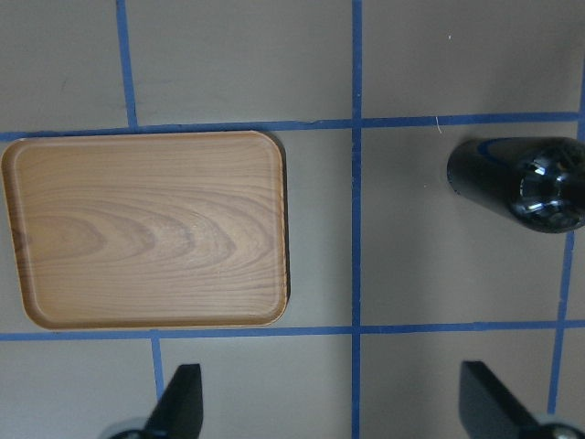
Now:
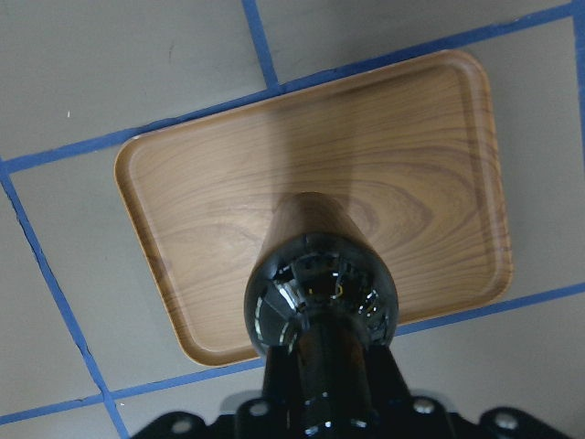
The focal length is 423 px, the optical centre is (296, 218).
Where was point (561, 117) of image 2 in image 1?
[337, 197]
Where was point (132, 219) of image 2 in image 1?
[7, 198]
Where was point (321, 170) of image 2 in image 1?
[158, 195]
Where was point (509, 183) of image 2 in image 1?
[296, 237]
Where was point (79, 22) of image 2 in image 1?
[2, 49]
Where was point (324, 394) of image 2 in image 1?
moved
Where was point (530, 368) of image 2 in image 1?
[299, 387]
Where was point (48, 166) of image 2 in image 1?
out of view
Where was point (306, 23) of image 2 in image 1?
[164, 89]
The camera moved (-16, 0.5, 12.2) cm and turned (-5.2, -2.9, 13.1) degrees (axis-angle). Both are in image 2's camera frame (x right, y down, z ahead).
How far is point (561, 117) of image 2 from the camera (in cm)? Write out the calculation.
In image 1: (337, 197)
Lens distortion: small
Corrected for the turn = (337, 197) rotated by (5.2, 2.9, -13.1) degrees = (349, 147)
Parallax in x = 349 - 561 = -212 px
Pixels from centre = 349 - 296 = 53 px
Depth = (focal length * move right - pixels from centre * move ahead) / parallax = (423 * (-16) - 53 * 12.2) / (-212) = (-6768 - 646.6) / (-212) = -7414.6 / (-212) = 35.0 cm
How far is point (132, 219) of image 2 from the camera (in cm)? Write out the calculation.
In image 1: (7, 198)
Lens distortion: small
Corrected for the turn = (7, 198) rotated by (5.2, 2.9, -13.1) degrees = (35, 223)
Parallax in x = 35 - 132 = -97 px
Pixels from centre = 35 - 296 = -261 px
Depth = (focal length * move right - pixels from centre * move ahead) / parallax = (423 * (-16) - (-261) * 12.2) / (-97) = (-6768 - (-3184.2)) / (-97) = -3583.8 / (-97) = 36.9 cm
